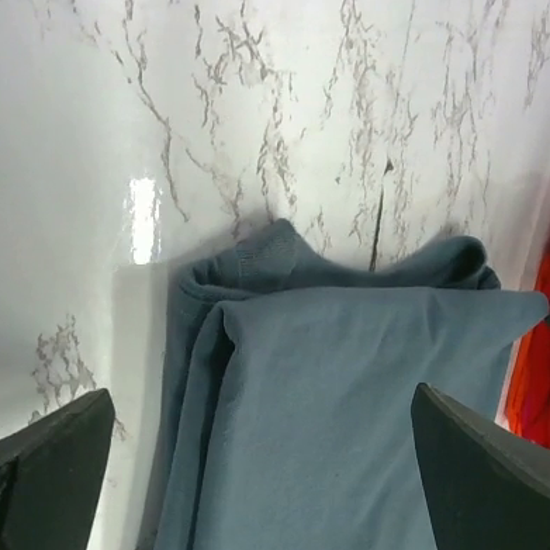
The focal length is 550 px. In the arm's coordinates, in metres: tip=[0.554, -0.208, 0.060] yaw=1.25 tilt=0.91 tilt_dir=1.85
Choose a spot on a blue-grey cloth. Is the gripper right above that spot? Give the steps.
Blue-grey cloth: at (293, 529)
Where the gripper would land: (160, 349)
Error right in the picture ≈ 0.045 m
Error up in the picture ≈ -0.095 m
Picture right, in the arm's axes = (cos(yaw), sin(yaw)) = (cos(1.25), sin(1.25)) = (0.315, 0.949)
Picture up, in the arm's axes = (-sin(yaw), cos(yaw)) = (-0.949, 0.315)
Move = error right × picture right + error up × picture up = 0.045 × (0.315, 0.949) + (-0.095) × (-0.949, 0.315) = (0.104, 0.013) m
New position = tip + move = (0.554, -0.208) + (0.104, 0.013) = (0.658, -0.195) m
Length of the move = √(0.104² + 0.013²) = 0.105 m
Lined up (within 0.02 m)? 0.105 ≥ 0.02, so no
